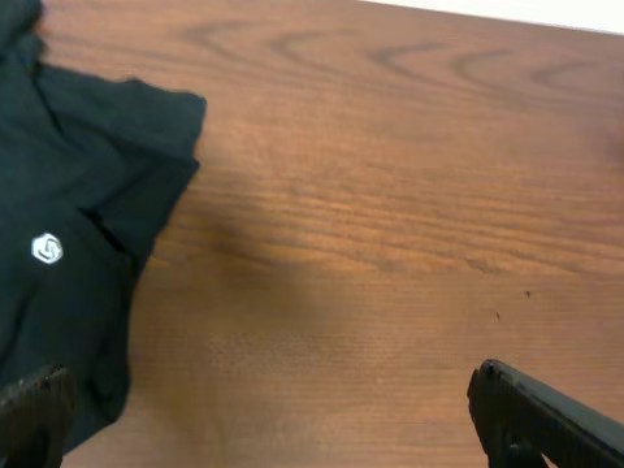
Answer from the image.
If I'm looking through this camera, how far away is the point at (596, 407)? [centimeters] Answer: 33.1 centimeters
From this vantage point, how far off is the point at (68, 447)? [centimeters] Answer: 23.1 centimeters
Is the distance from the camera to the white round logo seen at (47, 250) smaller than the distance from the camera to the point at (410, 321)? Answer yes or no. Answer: yes
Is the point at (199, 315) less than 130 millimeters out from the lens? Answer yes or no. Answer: no
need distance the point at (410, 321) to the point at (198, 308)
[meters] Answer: 0.158 meters
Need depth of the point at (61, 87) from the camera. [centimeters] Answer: 34.4 centimeters
